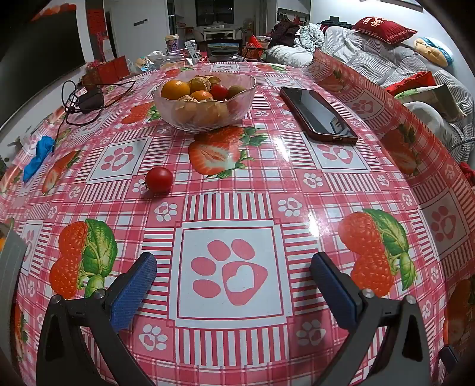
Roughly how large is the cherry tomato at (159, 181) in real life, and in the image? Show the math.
Real size ≈ 2.1 cm
Edge pixels: (159, 166), (159, 193)
Size in the image = 193 − 166 = 27 px
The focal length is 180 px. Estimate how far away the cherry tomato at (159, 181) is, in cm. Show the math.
Depth = focal length × real size ÷ size in the image = 180 × 2.1 ÷ 27 = 14.0 cm
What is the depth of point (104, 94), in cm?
36.1
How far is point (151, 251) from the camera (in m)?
0.114
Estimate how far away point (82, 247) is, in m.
0.112
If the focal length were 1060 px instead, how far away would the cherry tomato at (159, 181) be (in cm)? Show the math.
Depth = focal length × real size ÷ size in the image = 1060 × 2.1 ÷ 27 = 82.4 cm
